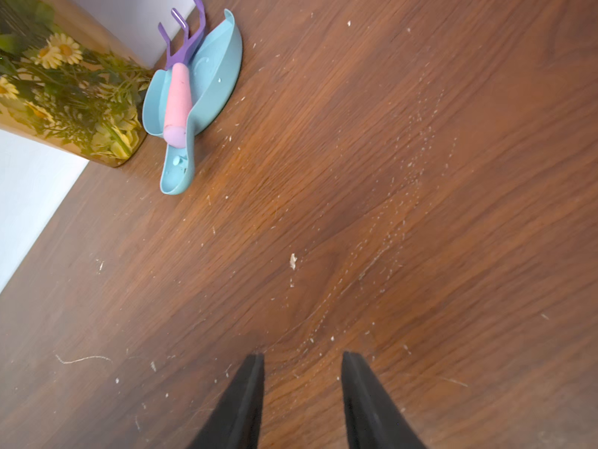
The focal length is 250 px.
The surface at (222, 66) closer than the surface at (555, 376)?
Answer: Nope.
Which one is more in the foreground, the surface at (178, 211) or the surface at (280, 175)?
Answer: The surface at (280, 175).
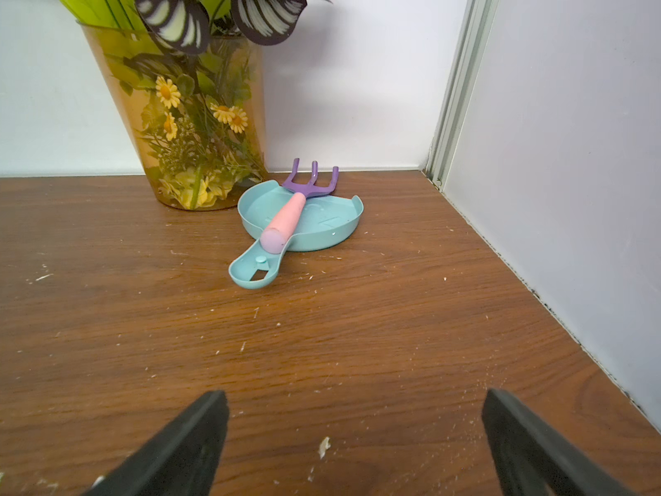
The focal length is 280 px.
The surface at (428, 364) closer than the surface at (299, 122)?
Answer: Yep.
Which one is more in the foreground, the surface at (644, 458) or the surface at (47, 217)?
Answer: The surface at (644, 458).
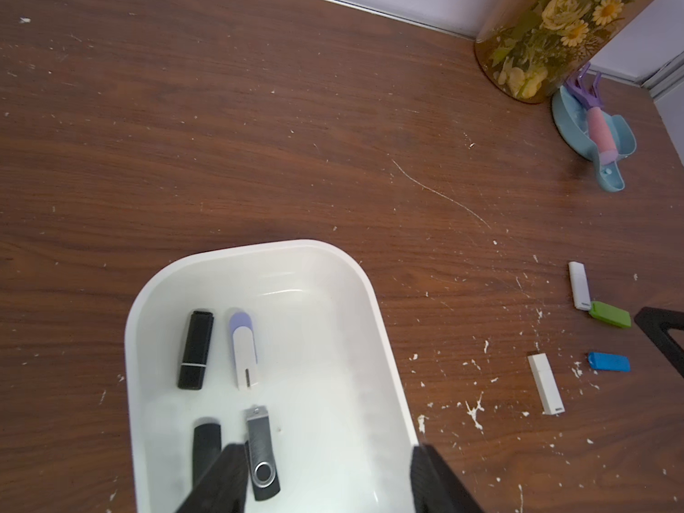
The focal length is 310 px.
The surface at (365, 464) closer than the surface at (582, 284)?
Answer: Yep.
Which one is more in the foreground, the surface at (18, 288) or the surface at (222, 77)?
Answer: The surface at (18, 288).
